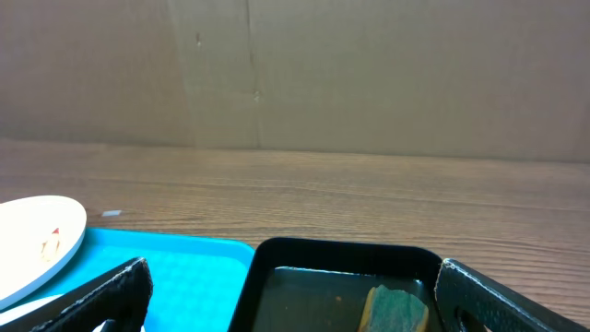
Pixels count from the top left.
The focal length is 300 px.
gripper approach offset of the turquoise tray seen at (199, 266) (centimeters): 19.6
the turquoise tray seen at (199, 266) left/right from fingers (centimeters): left by 11.0
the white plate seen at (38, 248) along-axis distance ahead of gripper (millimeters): 214
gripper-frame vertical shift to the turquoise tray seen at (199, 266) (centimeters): down by 18.2
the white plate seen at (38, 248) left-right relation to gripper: left
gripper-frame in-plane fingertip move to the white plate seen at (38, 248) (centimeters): left by 31.4 and down by 17.4
